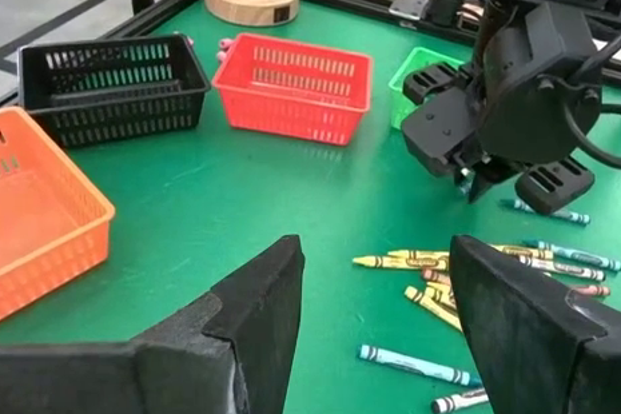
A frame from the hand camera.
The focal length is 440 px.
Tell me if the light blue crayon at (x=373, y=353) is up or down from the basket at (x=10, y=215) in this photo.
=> down
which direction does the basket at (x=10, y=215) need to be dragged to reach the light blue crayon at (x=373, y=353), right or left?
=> right
